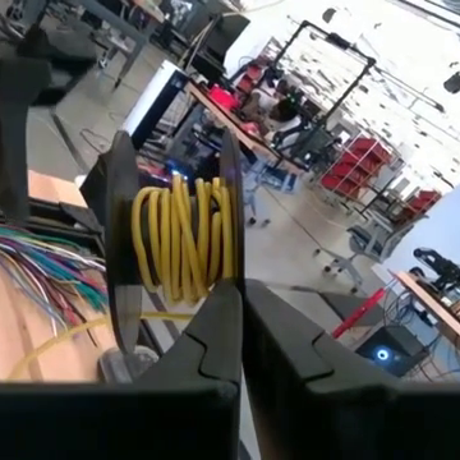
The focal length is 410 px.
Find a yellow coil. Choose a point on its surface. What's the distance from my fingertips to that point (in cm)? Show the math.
Where the fingertips would meet: at (237, 297), depth ≈ 10.9 cm
Yellow coil: at (187, 253), depth ≈ 12.3 cm
Ahead = object depth - fingertip depth = 12.3 - 10.9 = 1.4 cm
Right of the fingertips ≈ -1.4 cm
Down from the fingertips ≈ -1.1 cm
Straight-line distance = √(ahead² + right² + down²) = √(1.4² + (-1.4)² + (-1.1)²) = 2.3 cm
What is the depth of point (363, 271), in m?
4.414
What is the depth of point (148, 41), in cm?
436.8
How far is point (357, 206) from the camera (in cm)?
480.1
